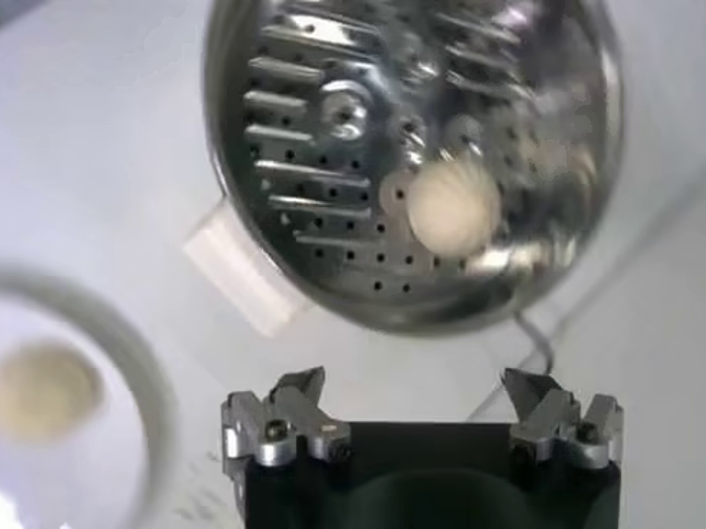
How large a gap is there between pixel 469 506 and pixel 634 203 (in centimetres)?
58.5

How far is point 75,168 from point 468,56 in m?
0.360

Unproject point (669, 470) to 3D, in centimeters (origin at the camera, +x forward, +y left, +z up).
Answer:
(36.8, -26.4, -17.2)

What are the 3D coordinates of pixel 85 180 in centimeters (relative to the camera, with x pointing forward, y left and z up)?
(44.7, 24.1, 7.6)

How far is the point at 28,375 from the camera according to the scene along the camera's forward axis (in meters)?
0.434

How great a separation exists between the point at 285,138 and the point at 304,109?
28 mm

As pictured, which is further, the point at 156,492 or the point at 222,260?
the point at 156,492

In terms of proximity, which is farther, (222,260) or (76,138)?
(76,138)

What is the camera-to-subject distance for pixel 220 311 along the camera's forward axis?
48.3 cm

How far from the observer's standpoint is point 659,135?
0.625 meters

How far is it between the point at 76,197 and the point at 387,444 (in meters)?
0.409

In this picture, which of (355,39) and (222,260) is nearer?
(222,260)

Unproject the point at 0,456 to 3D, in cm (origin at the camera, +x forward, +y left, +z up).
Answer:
(43.1, 30.3, -16.6)

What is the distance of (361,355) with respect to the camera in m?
0.526

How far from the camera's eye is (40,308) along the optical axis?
43.9 cm

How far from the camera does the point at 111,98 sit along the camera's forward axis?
1.480 ft

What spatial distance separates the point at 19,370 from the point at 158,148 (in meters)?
0.230

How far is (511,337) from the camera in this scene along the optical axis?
1.910ft

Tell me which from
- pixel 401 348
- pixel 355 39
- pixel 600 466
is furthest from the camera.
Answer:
pixel 401 348

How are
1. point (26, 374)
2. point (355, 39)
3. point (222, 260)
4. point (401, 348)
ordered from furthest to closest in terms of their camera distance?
1. point (401, 348)
2. point (26, 374)
3. point (355, 39)
4. point (222, 260)

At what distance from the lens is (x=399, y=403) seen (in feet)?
1.775

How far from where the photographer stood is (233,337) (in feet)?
1.597

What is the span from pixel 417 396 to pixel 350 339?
10.9cm
